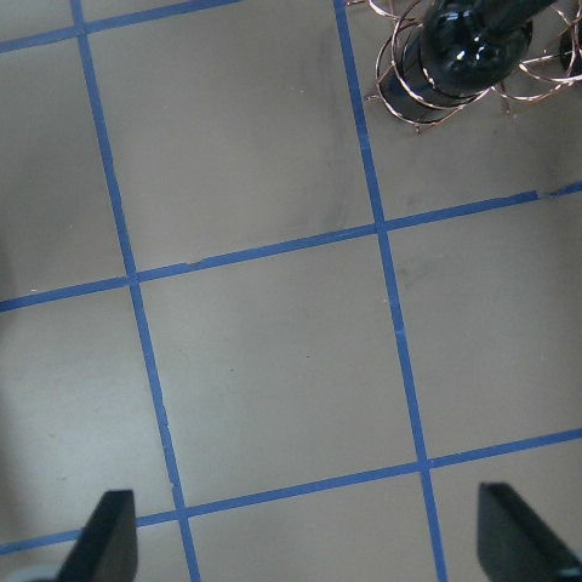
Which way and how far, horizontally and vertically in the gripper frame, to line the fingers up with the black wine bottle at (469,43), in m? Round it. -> 0.12 m right; 0.20 m up.
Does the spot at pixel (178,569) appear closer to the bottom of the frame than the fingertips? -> Yes.
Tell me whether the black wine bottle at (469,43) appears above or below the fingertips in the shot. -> Above.
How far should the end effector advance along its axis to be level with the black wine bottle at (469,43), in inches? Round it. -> 8 in.
